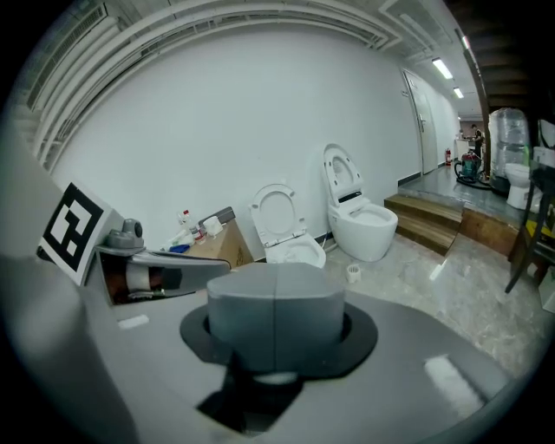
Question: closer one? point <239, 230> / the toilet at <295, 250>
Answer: The toilet at <295, 250>

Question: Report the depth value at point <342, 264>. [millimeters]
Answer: About 1063 mm

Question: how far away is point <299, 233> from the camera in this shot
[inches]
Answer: About 37.6 in

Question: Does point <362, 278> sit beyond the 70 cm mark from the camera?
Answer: Yes

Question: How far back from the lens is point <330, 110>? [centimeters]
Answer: About 104.0 cm

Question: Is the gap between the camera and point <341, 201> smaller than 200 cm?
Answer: Yes

